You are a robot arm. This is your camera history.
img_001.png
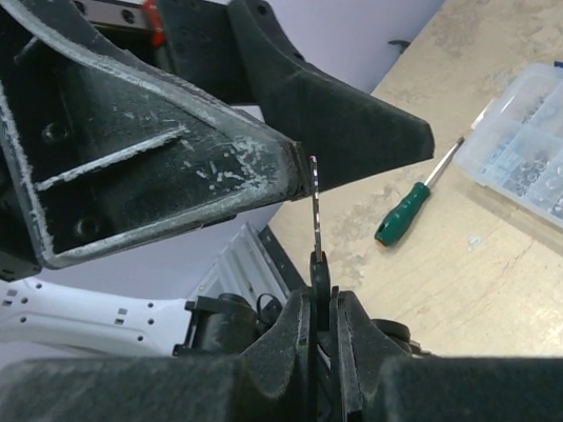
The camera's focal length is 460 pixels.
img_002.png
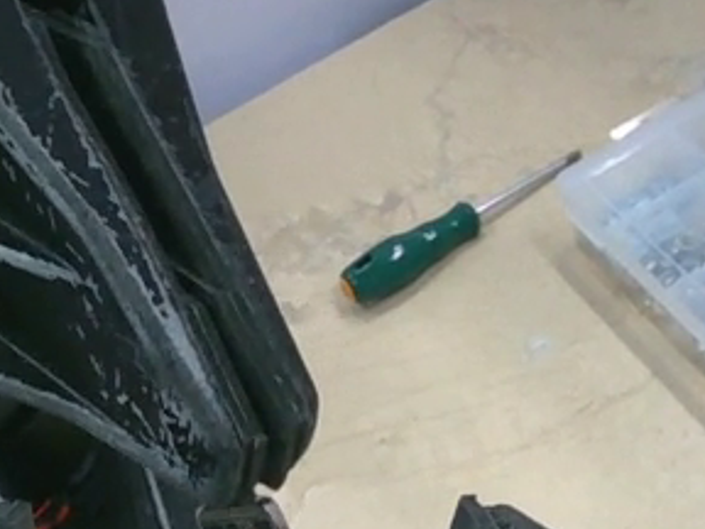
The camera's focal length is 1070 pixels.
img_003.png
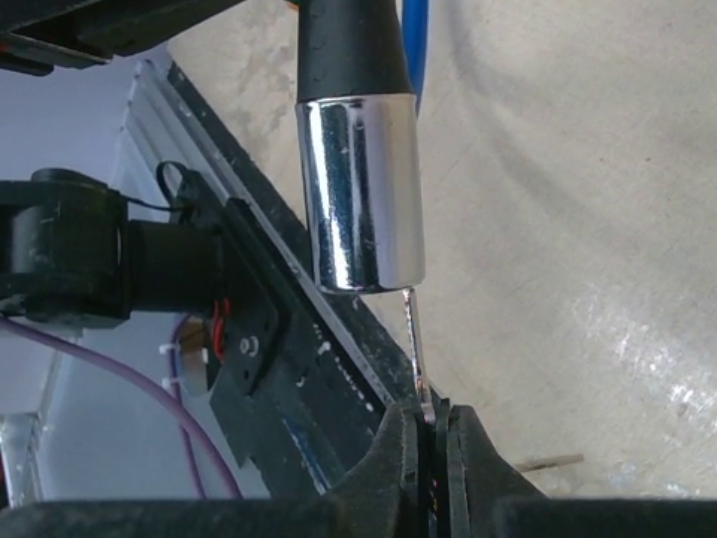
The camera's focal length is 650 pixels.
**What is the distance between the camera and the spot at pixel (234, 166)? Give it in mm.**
roughly 502 millimeters

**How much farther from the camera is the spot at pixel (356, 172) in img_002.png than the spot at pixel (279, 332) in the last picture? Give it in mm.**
281 millimeters

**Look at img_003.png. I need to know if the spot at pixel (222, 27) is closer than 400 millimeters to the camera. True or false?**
false

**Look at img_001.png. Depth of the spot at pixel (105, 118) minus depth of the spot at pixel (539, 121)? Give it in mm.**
roughly -270 millimeters

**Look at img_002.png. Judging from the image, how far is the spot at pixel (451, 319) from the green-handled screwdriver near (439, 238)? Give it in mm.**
roughly 49 millimeters

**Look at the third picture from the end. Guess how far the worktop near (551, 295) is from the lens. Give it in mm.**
roughly 368 millimeters

